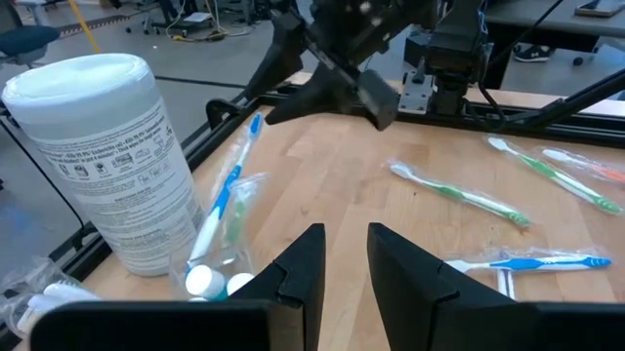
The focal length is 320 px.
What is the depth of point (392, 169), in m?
0.470
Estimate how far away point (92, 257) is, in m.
0.360
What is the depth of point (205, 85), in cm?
286.5
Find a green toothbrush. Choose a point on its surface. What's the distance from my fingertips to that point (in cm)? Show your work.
Where the fingertips would meet: pixel (344, 233), depth ~ 11.0 cm
Green toothbrush: pixel (495, 208), depth ~ 39.4 cm
Forward = object depth - fingertip depth = 39.4 - 11.0 = 28.4 cm
Right of the fingertips ~ 21.6 cm
Down from the fingertips ~ 1.8 cm
Straight-line distance = sqrt(forward**2 + right**2 + down**2) = sqrt(28.4**2 + 21.6**2 + 1.8**2) = 35.7 cm
